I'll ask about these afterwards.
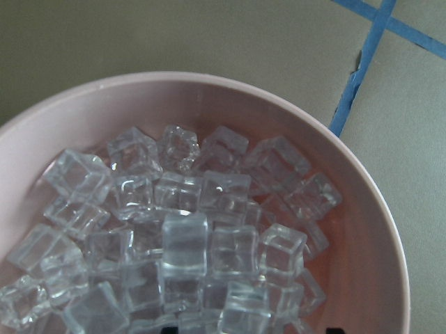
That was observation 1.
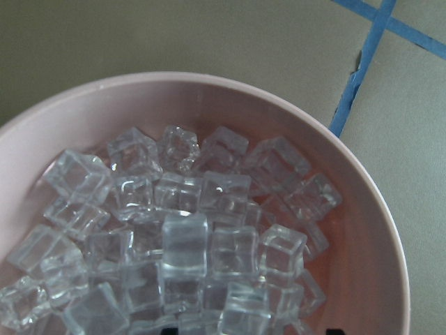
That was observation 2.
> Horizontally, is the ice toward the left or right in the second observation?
left
